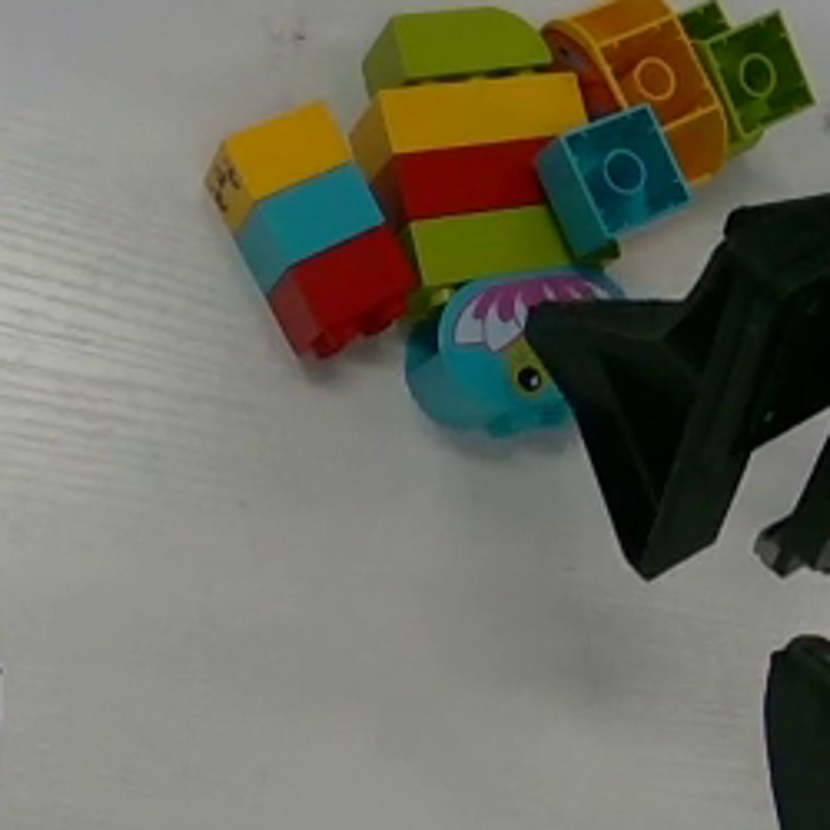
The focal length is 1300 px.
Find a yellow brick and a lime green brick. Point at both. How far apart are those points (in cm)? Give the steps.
Yellow brick: pixel (287, 151), depth ≈ 34.8 cm
Lime green brick: pixel (436, 44), depth ≈ 36.4 cm
Offset in the image plane ≈ 5.3 cm
Depth offset = 36.4 - 34.8 = 1.6 cm
Straight-line distance = √(offset in the image plane² + depth offset²) = √(5.3² + 1.6²) = 5.5 cm
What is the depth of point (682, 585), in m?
0.403
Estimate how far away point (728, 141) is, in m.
0.390
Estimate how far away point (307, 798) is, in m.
0.357
